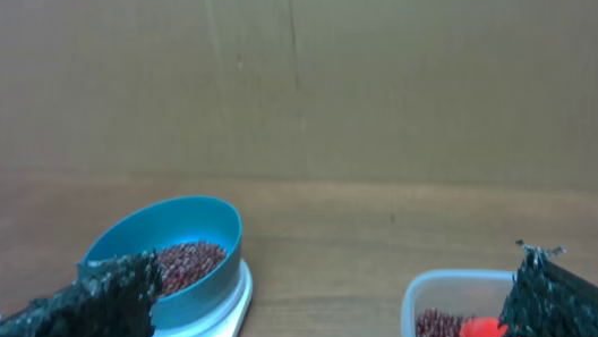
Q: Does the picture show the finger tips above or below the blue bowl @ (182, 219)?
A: below
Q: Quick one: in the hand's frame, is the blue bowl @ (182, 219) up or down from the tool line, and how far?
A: 22 centimeters down
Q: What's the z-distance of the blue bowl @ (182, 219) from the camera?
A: 47 centimeters
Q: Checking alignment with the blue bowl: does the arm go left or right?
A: left
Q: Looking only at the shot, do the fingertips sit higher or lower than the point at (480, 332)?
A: higher
